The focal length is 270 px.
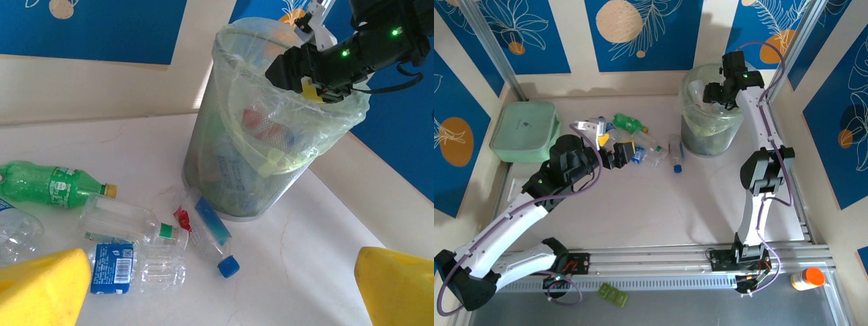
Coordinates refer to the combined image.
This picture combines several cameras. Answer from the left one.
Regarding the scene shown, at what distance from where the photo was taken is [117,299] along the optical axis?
0.359 meters

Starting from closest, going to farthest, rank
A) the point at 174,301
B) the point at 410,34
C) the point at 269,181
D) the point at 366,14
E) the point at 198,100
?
the point at 410,34 < the point at 366,14 < the point at 174,301 < the point at 269,181 < the point at 198,100

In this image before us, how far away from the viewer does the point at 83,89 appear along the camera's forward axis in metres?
0.558

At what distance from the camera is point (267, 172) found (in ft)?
1.356

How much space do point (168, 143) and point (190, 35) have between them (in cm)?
25.1

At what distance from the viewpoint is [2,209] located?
13.09 inches

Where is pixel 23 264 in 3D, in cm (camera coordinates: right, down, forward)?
(-5.8, 3.0, 7.9)

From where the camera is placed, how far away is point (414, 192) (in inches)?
25.20

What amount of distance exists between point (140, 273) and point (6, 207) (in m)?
0.193

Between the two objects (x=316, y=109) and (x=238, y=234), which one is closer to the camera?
(x=316, y=109)

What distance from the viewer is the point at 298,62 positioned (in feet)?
1.238

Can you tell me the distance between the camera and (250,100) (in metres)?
0.343

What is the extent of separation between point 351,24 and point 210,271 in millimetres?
416

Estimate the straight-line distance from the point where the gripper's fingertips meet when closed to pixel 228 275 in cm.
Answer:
34.9

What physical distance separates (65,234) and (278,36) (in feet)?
1.662

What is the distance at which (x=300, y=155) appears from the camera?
39.5 centimetres

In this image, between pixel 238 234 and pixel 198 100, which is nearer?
pixel 238 234

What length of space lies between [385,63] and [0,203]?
20.30 inches

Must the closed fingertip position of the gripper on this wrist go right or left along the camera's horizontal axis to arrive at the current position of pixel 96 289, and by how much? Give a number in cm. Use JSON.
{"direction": "left", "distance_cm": 15.1}

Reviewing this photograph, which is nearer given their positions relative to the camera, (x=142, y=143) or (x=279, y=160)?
(x=279, y=160)

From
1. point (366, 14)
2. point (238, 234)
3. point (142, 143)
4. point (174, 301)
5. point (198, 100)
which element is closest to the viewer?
point (366, 14)

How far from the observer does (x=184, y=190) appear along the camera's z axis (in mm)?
540

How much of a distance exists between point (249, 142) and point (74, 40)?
376mm

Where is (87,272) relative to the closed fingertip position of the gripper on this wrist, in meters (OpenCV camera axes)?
(-0.048, 0.004, 0.000)

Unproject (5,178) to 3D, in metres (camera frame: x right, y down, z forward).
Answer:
(-0.299, 0.022, 0.373)

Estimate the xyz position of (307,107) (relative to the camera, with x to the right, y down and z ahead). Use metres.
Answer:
(0.112, -0.068, 0.330)

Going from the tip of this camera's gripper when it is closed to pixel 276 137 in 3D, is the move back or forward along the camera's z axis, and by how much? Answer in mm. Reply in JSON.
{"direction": "forward", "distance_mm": 276}
